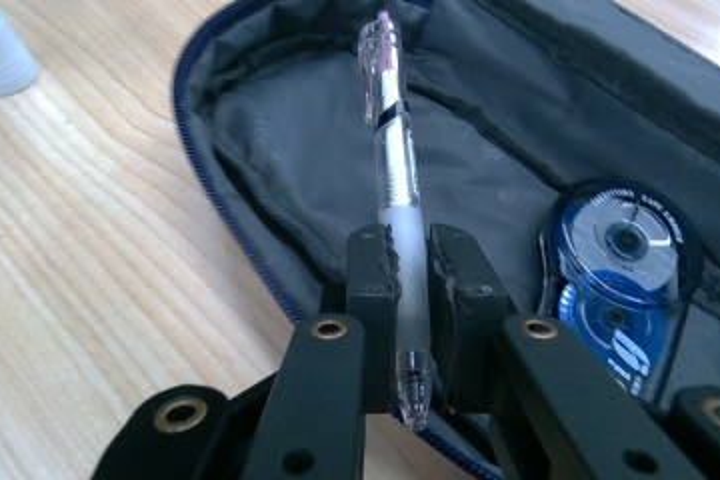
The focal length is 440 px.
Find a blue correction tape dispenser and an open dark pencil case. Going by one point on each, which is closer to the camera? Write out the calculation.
Blue correction tape dispenser: at (621, 271), depth ≈ 13.4 cm
Open dark pencil case: at (291, 151), depth ≈ 15.7 cm
Comparison: 13.4 < 15.7
Closer: blue correction tape dispenser
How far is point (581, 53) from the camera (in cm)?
14.5
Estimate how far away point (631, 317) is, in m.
0.13
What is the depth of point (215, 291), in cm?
14.7
